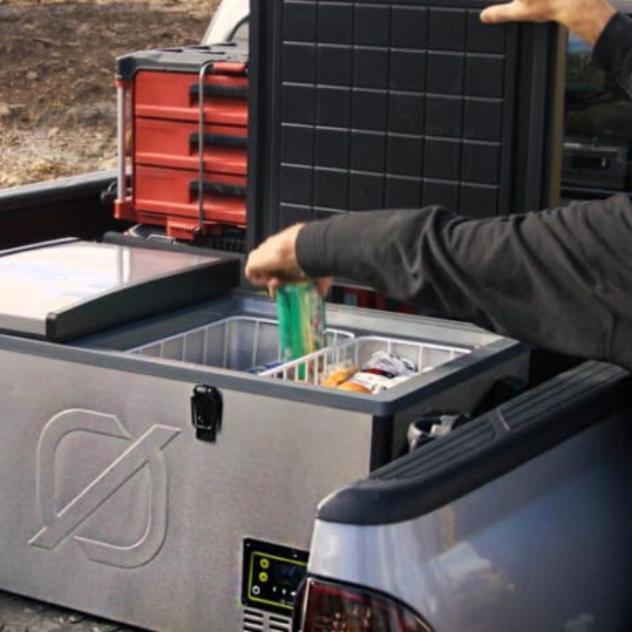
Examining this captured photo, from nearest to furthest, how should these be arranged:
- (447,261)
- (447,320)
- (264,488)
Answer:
(447,261), (264,488), (447,320)

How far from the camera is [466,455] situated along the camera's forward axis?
204cm

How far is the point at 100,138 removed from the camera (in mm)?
16278

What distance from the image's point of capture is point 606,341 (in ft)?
7.41

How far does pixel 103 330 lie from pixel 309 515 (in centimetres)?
66

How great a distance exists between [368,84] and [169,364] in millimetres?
809

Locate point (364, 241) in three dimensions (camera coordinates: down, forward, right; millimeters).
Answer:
(-110, 2440, 71)

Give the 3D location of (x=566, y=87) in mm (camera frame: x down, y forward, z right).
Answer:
(-564, 4108, 616)

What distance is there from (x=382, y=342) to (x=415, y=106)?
0.47m

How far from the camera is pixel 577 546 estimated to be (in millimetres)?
2176

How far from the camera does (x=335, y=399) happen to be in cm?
271

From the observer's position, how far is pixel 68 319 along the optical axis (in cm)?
303

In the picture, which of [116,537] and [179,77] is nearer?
[116,537]

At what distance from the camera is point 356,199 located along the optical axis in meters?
3.39

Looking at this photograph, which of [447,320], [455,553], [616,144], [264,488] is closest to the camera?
[455,553]

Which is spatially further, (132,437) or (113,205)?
(113,205)

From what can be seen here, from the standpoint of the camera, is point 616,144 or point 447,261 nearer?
point 447,261

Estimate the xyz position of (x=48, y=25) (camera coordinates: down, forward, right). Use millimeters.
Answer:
(-4457, 25009, -4090)

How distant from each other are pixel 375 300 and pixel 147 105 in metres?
0.77

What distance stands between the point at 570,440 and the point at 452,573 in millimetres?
348

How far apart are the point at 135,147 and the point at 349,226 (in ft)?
5.21

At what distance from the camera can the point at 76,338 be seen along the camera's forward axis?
305cm

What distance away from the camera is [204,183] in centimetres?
382
